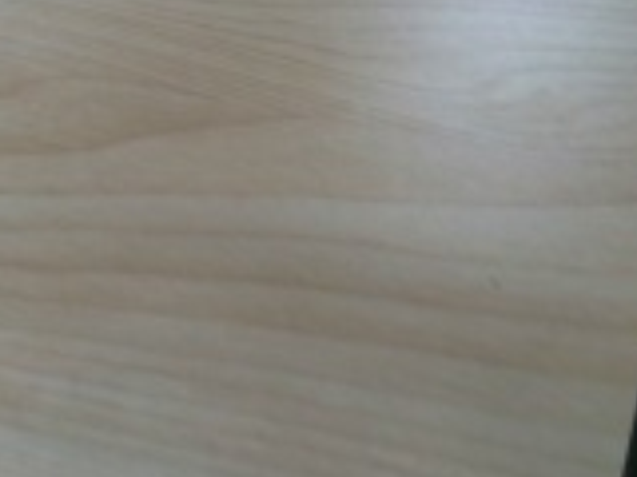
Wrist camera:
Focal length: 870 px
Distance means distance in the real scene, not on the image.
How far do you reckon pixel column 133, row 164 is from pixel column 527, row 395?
Roughly 8.6 cm.
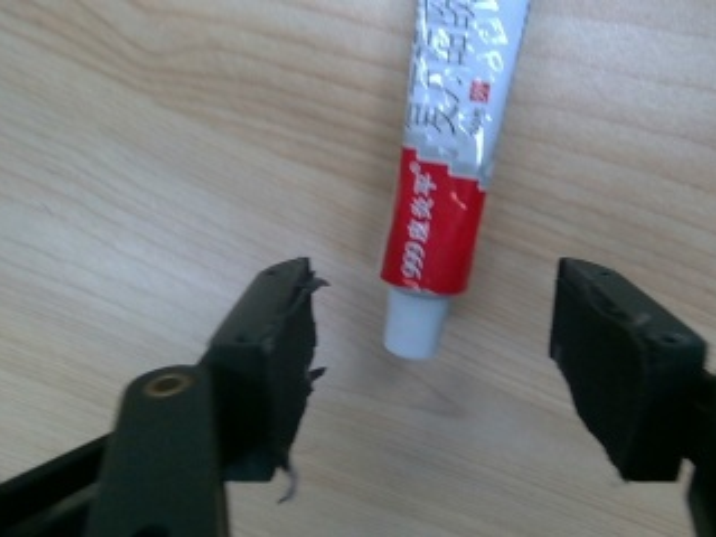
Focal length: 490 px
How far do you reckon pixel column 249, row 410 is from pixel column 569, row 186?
Roughly 8.7 cm.
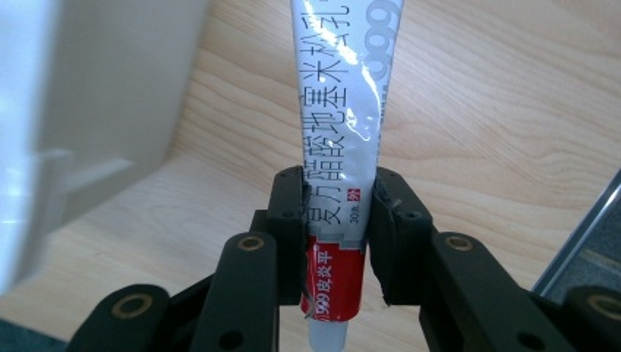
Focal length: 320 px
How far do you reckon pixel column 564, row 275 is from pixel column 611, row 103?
Roughly 12.2 cm.
